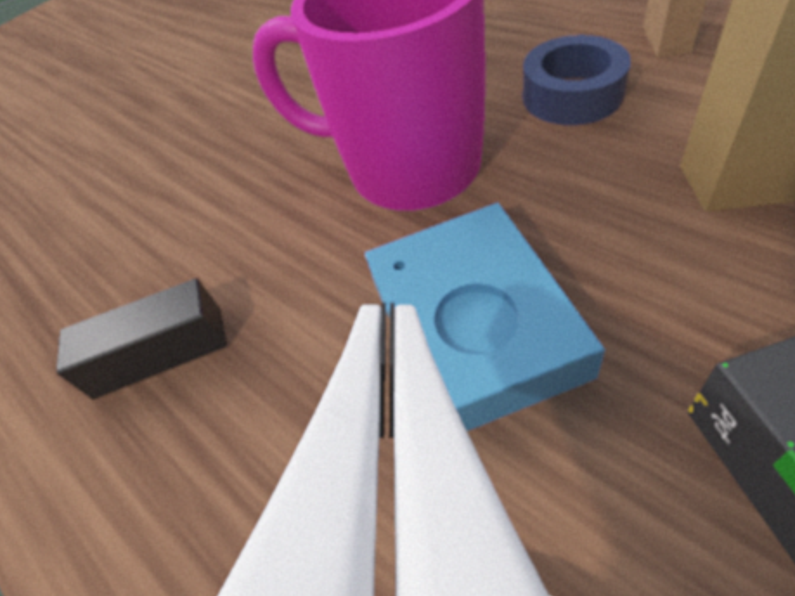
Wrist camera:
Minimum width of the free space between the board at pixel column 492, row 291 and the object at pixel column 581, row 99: 7.6cm
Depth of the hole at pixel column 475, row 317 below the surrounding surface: 0.5cm
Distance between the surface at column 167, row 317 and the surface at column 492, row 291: 11.7cm
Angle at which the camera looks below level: 54°
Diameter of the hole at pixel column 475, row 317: 2.8cm
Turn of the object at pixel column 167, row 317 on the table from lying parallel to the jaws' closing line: 20°
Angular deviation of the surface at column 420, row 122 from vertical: 2°
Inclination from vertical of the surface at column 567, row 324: 90°
